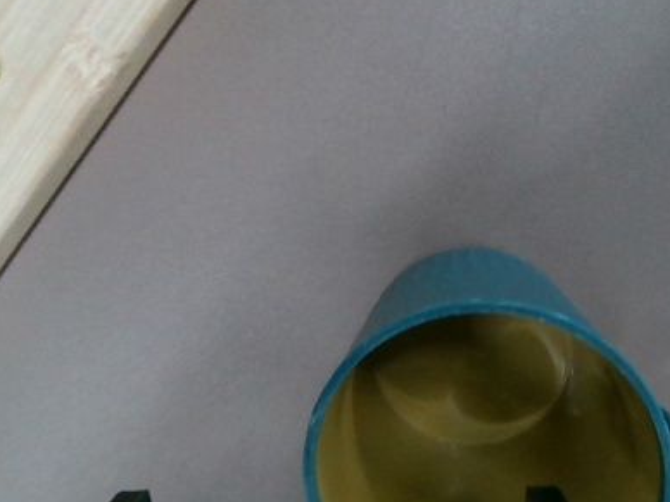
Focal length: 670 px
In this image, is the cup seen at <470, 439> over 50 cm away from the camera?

No.

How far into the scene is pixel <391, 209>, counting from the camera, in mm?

236 mm.

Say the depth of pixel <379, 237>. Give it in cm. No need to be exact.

24 cm.

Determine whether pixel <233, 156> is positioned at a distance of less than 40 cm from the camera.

Yes.

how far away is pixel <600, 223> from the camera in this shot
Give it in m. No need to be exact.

0.22 m.

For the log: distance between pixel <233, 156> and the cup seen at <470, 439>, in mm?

132 mm.

